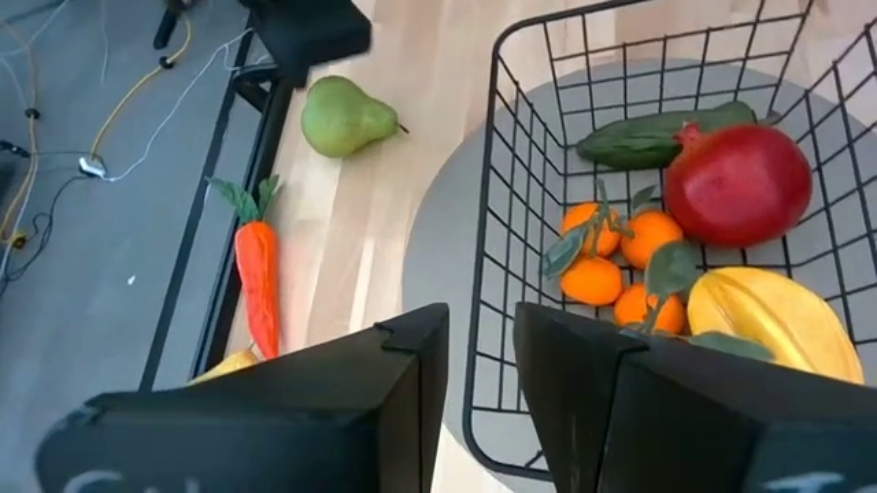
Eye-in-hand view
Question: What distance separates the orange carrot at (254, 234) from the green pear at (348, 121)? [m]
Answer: approx. 0.163 meters

